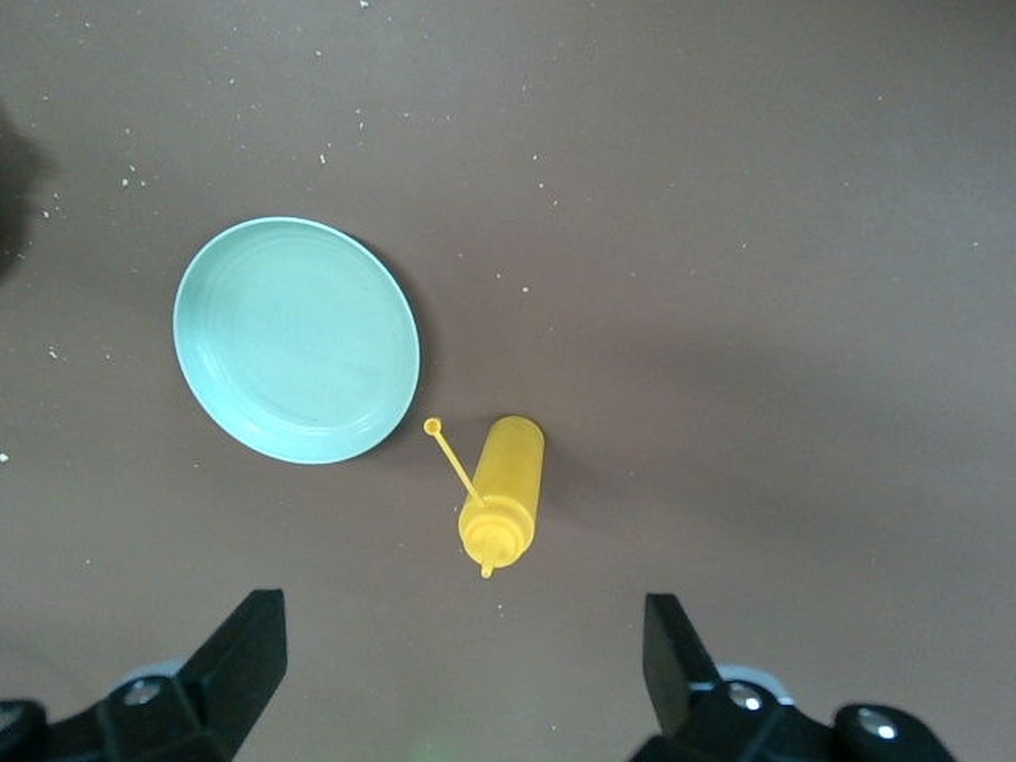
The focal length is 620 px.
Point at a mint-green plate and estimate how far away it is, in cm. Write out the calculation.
Pixel: (294, 329)
Edge pixels: (204, 248), (389, 433)
Apparent size = sqrt((389 - 204)**2 + (433 - 248)**2) = 262 px
Real size ~ 19.8 cm
Depth = focal length * real size / apparent size = 620 * 19.8 / 262 = 46.9 cm
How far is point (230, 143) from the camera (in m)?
0.459
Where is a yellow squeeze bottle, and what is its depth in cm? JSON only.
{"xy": [499, 511], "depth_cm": 36.8}
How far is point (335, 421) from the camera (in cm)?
51.7
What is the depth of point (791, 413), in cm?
48.3
